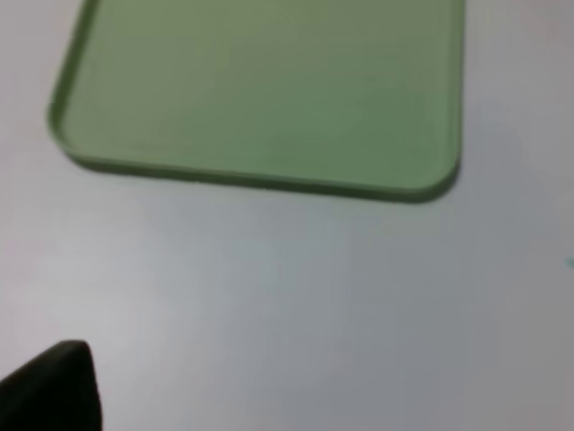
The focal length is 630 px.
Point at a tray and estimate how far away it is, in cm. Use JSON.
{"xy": [267, 85], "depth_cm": 43.2}
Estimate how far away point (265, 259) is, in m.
0.385
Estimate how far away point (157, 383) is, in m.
0.354
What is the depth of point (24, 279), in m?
0.372
